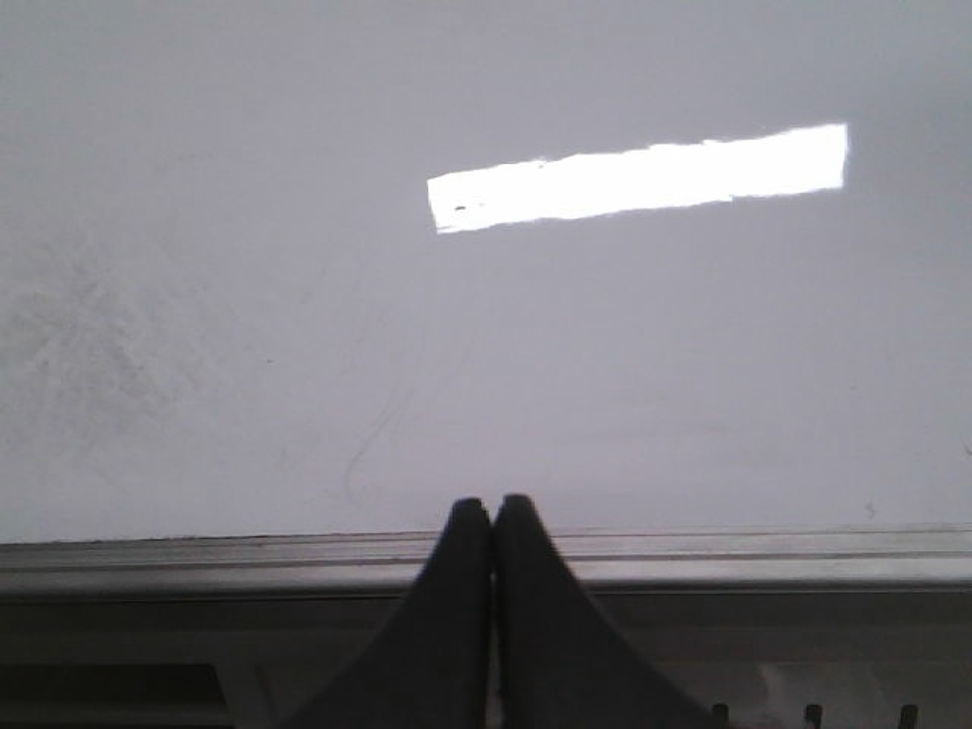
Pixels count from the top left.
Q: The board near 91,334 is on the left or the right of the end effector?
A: left
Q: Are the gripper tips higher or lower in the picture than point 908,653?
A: higher
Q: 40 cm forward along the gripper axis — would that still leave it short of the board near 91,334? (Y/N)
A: N
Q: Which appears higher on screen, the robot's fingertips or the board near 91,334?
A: the board near 91,334
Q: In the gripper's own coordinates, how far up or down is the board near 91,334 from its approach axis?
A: down 3.5 cm
